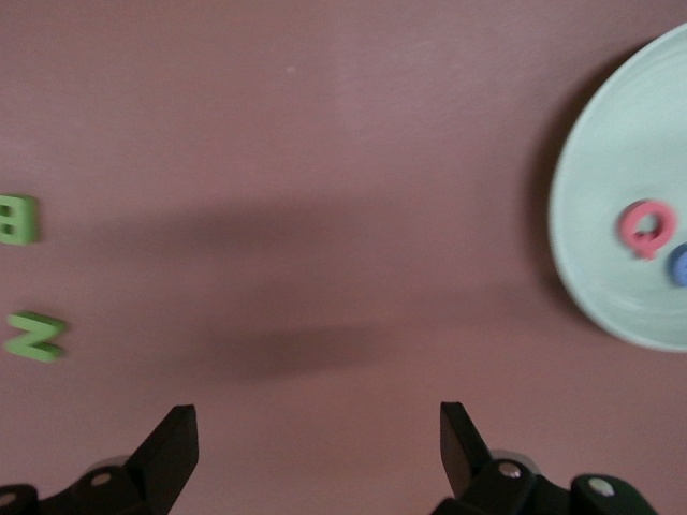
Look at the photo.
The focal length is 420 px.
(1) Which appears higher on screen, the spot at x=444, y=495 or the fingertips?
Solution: In the 2D image, the fingertips appear higher than the spot at x=444, y=495.
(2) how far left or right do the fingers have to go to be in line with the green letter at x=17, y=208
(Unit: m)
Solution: Should be 0.191 m left.
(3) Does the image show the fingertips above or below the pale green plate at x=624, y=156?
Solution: In the image, the fingertips are below the pale green plate at x=624, y=156.
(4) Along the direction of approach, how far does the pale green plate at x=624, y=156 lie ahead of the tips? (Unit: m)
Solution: About 0.105 m.
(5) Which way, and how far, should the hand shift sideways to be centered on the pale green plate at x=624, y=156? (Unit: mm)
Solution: I'd say 185 mm right.
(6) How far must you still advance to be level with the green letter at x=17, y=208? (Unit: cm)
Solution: It's 10.2 cm.
